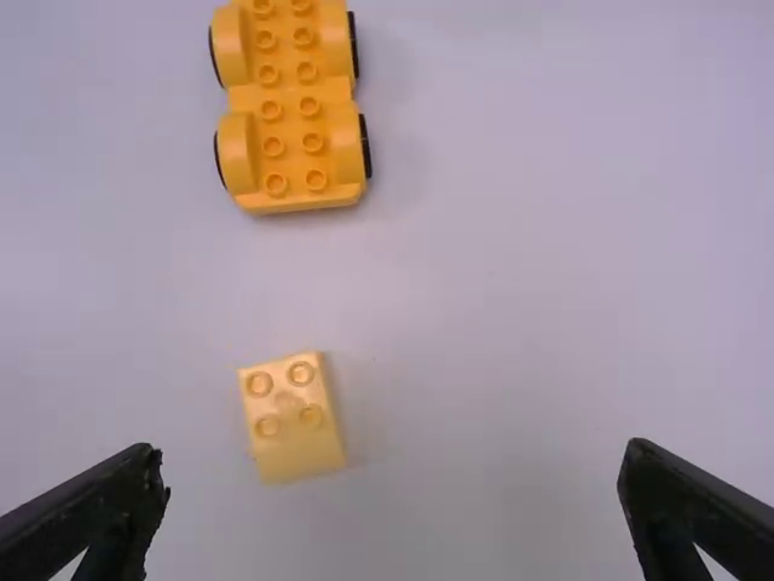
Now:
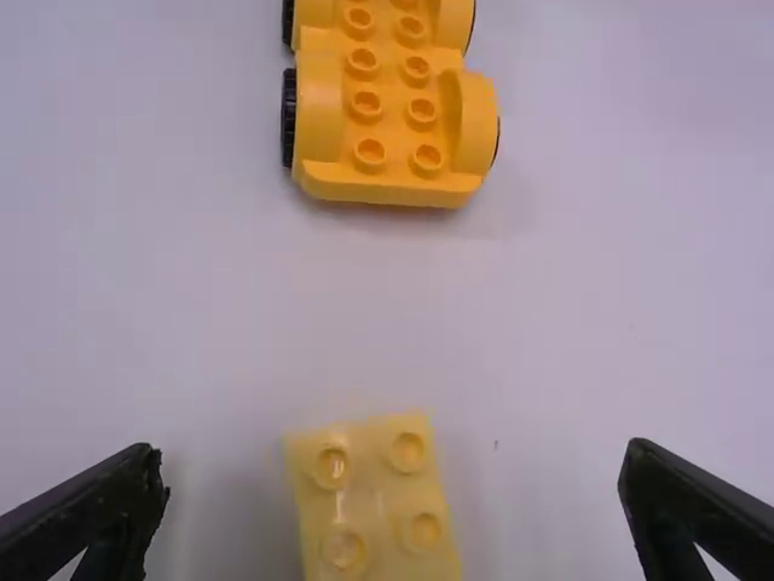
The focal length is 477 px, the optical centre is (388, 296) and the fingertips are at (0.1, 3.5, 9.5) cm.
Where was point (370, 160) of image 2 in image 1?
[274, 190]
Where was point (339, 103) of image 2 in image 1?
[246, 155]
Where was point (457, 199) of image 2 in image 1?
[345, 201]
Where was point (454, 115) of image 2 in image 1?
[330, 144]
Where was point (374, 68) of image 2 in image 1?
[276, 114]
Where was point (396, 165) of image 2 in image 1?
[296, 187]
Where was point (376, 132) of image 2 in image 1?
[281, 164]
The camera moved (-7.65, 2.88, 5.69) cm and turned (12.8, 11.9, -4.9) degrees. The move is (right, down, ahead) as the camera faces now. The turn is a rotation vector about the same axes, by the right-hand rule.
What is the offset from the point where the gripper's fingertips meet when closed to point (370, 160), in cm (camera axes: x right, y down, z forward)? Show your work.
Same point in image 1: (274, 190)
Lens distortion: small
Without the rotation = (274, 190) rotated by (-12.8, -11.9, 4.9) degrees = (172, 281)
Shift in x = 172 - 370 = -198 px
Pixels from centre = 172 - 388 = -216 px
Depth = (focal length * move right - pixels from centre * move ahead) / shift = (477 * (-7.65) - (-216) * 5.69) / (-198) = (-3649.05 - (-1229.04)) / (-198) = -2420.01 / (-198) = 12.2 cm
Right of the camera = (x - centre x) * depth / focal length = (370 - 388) * 12.2 / 477 = -0.5 cm
Down from the camera = (y - centre y) * depth / focal length = (160 - 296) * 12.2 / 477 = -3.5 cm
From the fingertips = (right, down, depth) - fingertips = (-0.5, -3.5, 12.2) - (0.1, 3.5, 9.5) = (-0.6, -7.0, 2.7) cm
Between the fingers? no
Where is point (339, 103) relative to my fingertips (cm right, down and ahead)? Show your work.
Same point in image 1: (246, 155)
Lens distortion: small
Without the rotation = (246, 155) rotated by (-12.8, -11.9, 4.9) degrees = (147, 242)
Shift in x = 147 - 339 = -192 px
Pixels from centre = 147 - 388 = -241 px
Depth = (focal length * move right - pixels from centre * move ahead) / shift = (477 * (-7.65) - (-241) * 5.69) / (-192) = (-3649.05 - (-1371.29)) / (-192) = -2277.76 / (-192) = 11.9 cm
Right of the camera = (x - centre x) * depth / focal length = (339 - 388) * 11.9 / 477 = -1.2 cm
Down from the camera = (y - centre y) * depth / focal length = (103 - 296) * 11.9 / 477 = -4.8 cm
From the fingertips = (right, down, depth) - fingertips = (-1.2, -4.8, 11.9) - (0.1, 3.5, 9.5) = (-1.3, -8.3, 2.4) cm
Between the fingers? no
